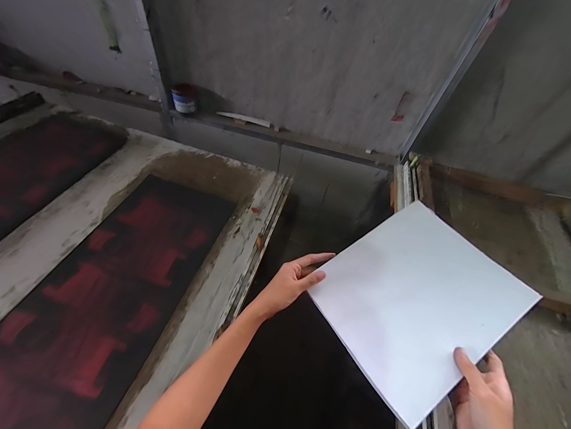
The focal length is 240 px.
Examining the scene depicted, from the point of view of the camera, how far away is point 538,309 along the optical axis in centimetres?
56.5

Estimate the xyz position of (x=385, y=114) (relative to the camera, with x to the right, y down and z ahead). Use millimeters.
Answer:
(442, -442, 1068)

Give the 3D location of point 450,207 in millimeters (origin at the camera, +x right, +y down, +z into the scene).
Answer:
(494, -22, 720)

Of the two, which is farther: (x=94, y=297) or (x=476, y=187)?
(x=476, y=187)

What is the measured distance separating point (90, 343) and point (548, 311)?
3.226 feet

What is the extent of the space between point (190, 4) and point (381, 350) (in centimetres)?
132.8

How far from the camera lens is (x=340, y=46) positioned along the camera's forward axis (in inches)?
36.14

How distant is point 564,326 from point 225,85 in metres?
1.385

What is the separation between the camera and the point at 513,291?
0.348m

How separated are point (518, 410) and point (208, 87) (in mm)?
1421

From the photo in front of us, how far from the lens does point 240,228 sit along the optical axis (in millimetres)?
673

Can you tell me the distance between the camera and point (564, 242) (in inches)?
27.18

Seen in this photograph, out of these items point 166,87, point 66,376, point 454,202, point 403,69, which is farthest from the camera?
point 166,87

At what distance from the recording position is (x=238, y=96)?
1.150 metres

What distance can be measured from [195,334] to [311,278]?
12.04 inches

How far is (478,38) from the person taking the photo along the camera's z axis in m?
0.768

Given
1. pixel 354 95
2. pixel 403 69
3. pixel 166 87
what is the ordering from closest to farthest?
pixel 403 69 < pixel 354 95 < pixel 166 87

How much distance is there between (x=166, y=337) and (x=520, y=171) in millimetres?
1511

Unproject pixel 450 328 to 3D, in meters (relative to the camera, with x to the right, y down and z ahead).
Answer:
(0.230, 0.159, 0.336)

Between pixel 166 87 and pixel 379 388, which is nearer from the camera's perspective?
pixel 379 388

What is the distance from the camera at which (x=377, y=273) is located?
1.269 feet

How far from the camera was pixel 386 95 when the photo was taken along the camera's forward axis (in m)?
1.015

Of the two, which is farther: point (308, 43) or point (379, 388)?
point (308, 43)
